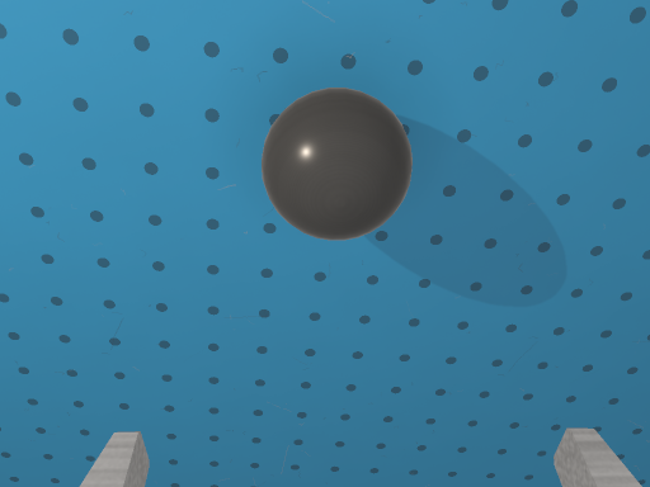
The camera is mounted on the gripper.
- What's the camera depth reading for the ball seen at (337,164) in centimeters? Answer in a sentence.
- The ball seen at (337,164) appears at a camera distance of 22.0 cm.
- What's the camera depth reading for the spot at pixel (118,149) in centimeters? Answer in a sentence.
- The spot at pixel (118,149) appears at a camera distance of 28.0 cm.
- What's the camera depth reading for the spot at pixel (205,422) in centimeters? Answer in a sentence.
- The spot at pixel (205,422) appears at a camera distance of 40.0 cm.
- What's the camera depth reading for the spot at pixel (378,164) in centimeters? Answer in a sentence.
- The spot at pixel (378,164) appears at a camera distance of 22.5 cm.
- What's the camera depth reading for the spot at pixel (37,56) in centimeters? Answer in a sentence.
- The spot at pixel (37,56) appears at a camera distance of 25.4 cm.
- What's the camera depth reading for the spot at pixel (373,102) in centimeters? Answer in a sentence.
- The spot at pixel (373,102) appears at a camera distance of 23.6 cm.
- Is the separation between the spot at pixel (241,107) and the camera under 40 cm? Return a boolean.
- True
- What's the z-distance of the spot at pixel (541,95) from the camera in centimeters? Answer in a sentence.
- The distance from the camera to the spot at pixel (541,95) is 27.4 cm.
